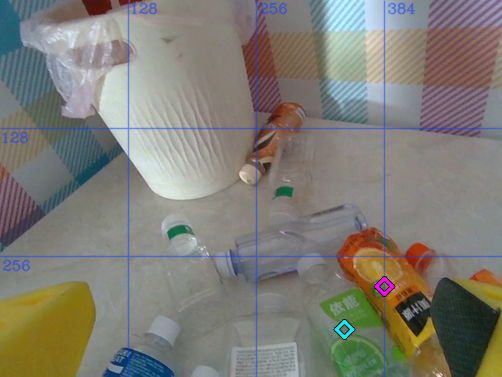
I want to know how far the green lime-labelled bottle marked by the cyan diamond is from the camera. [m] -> 0.297 m
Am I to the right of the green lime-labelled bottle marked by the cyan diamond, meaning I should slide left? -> No
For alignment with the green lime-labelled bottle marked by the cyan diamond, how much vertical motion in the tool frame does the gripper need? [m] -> Down by 0.184 m
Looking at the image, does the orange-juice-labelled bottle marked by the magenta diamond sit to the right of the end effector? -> Yes
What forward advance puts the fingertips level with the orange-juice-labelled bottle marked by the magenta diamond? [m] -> 0.171 m
